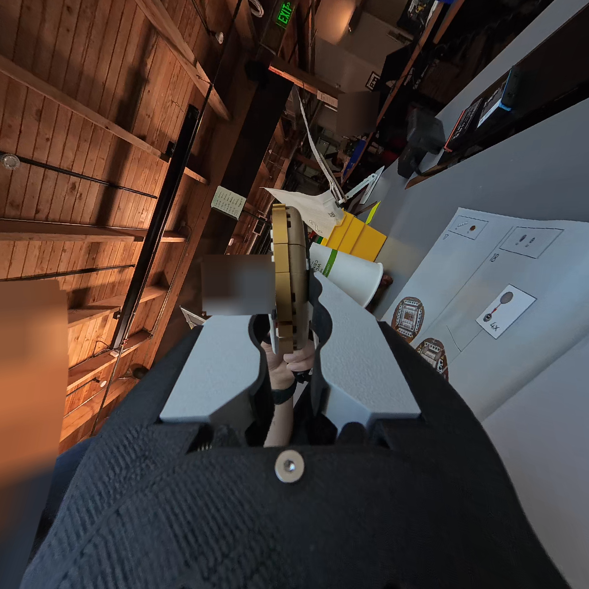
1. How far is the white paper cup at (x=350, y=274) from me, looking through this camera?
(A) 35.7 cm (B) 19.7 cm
A
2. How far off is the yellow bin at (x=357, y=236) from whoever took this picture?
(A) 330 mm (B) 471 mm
B
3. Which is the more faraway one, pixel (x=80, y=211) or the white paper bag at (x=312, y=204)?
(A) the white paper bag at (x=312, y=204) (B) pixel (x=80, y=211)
B
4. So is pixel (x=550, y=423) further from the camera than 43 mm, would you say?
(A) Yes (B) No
A
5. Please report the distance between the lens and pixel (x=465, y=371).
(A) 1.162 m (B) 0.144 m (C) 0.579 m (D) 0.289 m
B
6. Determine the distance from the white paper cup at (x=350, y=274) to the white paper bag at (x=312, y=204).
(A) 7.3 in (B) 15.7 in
A
